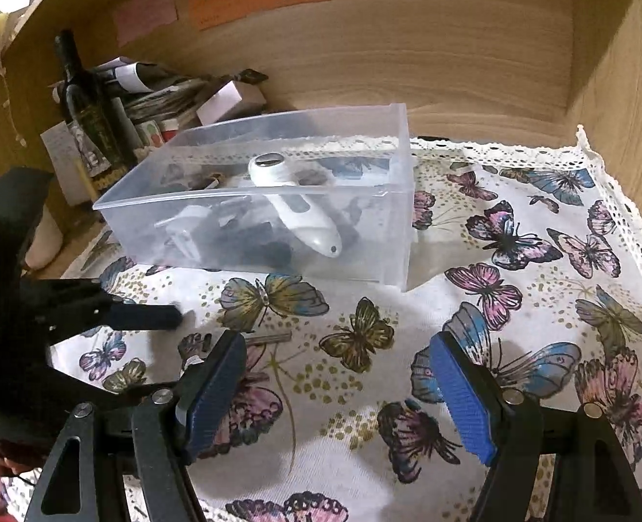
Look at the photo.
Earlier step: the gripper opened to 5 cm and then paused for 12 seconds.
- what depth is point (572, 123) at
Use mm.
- Estimated at 254 mm.
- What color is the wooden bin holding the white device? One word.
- Clear (it's plastic)
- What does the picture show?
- A black gripper with blue pads reaches over a patterned cloth with a clear plastic bin of items and a dark bottle behind it.
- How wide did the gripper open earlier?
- It opened to 5 cm.
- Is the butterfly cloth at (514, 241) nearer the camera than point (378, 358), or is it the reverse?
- Point (378, 358) sits closer.
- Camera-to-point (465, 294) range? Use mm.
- 175 mm from the camera.
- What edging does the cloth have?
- It has a white, lace-like scalloped trim.
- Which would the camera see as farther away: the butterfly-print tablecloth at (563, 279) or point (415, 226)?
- Point (415, 226) lies farther out.
